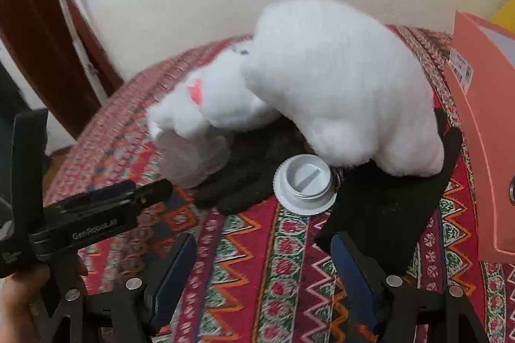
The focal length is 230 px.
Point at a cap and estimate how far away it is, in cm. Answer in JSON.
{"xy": [304, 185], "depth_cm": 22.1}
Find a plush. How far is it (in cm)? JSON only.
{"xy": [325, 83], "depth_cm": 12.6}
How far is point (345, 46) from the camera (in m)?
0.119
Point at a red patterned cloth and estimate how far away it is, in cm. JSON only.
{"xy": [269, 316], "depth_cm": 17.3}
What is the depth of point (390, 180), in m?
0.195
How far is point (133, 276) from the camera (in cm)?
22.9
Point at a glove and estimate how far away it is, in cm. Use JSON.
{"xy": [382, 207], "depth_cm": 18.4}
